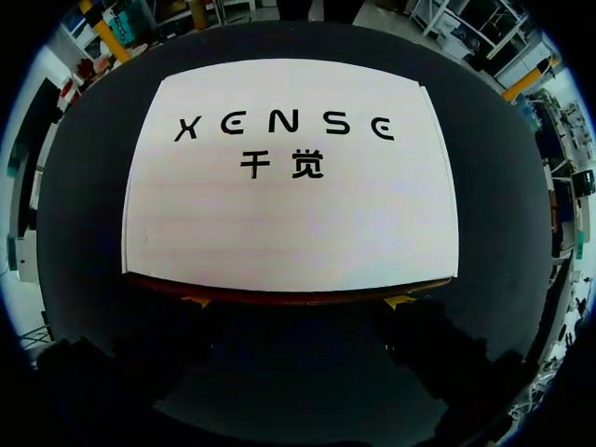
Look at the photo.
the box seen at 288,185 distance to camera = 79 millimeters.
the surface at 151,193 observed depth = 78 millimeters.
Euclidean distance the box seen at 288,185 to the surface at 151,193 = 70 millimeters.
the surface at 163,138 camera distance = 81 millimeters.
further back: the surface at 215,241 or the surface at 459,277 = The surface at 459,277.
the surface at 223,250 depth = 75 millimeters.
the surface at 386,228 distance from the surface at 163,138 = 120 millimeters.
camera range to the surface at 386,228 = 79 millimeters.
